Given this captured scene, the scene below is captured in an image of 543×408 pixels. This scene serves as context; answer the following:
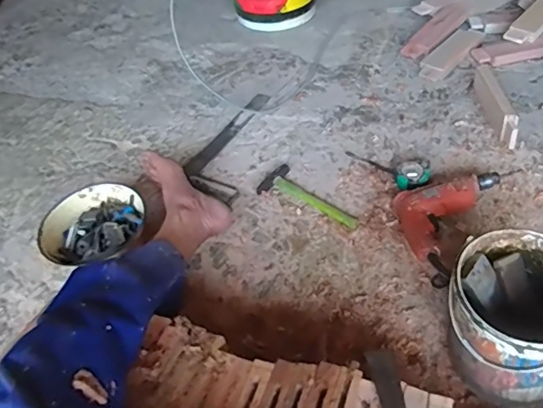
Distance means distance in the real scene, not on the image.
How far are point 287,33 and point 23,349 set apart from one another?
1.166m

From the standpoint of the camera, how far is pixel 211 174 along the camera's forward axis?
111.4cm

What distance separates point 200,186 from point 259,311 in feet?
1.064

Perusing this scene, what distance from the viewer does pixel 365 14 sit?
1.532 m

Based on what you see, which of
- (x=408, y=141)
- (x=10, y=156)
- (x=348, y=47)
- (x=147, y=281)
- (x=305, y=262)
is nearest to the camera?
(x=147, y=281)

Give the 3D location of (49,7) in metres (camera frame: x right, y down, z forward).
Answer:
(-0.796, -0.720, 1.836)

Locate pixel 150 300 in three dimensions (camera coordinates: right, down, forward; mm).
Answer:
(-166, 132, 753)

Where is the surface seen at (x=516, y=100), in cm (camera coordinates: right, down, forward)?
(60.6, -25.3, 112.5)

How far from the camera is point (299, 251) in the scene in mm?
946

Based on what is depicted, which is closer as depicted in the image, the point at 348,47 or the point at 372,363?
the point at 372,363

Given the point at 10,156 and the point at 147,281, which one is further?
the point at 10,156

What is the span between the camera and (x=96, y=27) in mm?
1697

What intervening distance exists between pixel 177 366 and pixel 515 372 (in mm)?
435

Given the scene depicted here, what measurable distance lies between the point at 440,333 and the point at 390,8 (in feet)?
3.740

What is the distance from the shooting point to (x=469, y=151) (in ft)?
3.375

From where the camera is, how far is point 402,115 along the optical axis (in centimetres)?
115.4

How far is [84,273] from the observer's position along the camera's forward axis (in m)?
0.808

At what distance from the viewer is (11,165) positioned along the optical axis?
1237 millimetres

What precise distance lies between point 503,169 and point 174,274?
680 mm

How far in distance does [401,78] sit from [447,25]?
25.8 centimetres

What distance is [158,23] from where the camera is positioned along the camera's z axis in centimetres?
167.2

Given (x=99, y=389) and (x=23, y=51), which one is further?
(x=23, y=51)

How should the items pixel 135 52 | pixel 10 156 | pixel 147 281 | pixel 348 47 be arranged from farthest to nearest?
pixel 135 52
pixel 348 47
pixel 10 156
pixel 147 281
